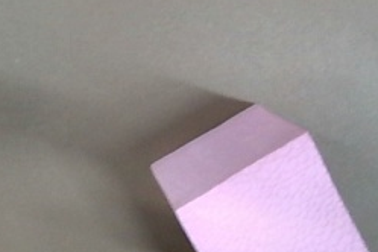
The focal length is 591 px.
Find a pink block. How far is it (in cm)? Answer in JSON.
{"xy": [258, 216], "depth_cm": 22.6}
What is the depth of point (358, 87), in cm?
29.5
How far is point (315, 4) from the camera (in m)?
0.286
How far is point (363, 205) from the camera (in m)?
0.302
